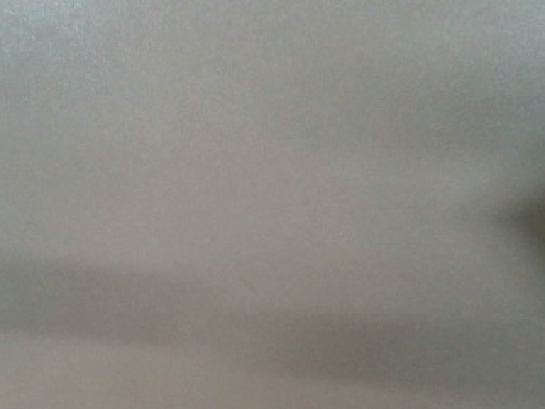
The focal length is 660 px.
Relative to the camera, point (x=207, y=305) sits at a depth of 27.4 cm.
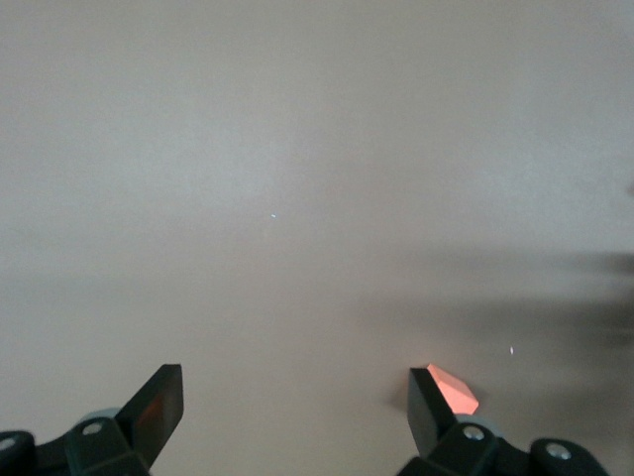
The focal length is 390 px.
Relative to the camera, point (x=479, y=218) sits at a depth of 54.7 cm.
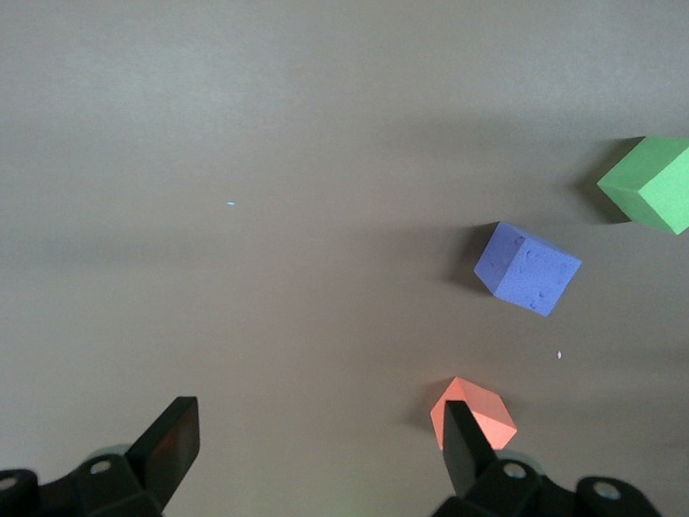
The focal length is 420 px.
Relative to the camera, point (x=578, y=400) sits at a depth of 50.2 cm.
